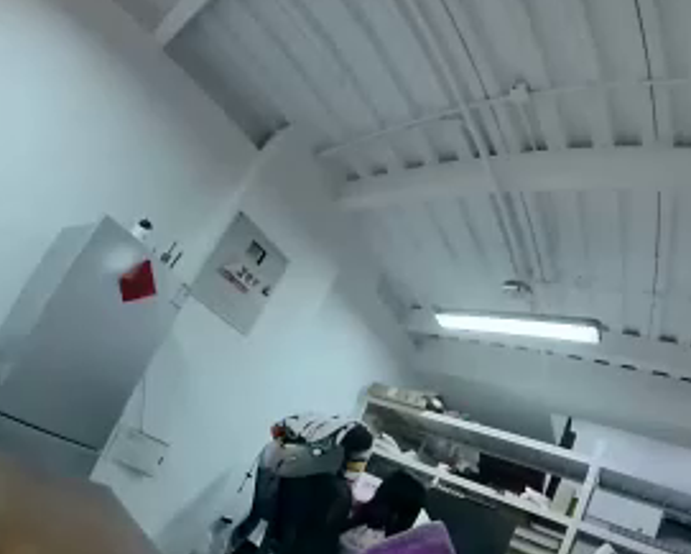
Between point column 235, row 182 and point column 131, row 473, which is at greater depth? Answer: Point column 235, row 182.
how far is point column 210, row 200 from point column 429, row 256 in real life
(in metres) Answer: Around 1.80 m.
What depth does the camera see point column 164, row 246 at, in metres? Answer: Around 2.15 m.
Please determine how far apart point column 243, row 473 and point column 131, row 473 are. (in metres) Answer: Around 0.83 m.
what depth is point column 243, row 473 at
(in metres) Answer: Around 2.33 m.
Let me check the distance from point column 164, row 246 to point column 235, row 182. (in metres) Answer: Around 0.67 m.
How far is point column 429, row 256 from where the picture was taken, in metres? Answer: Around 3.32 m.
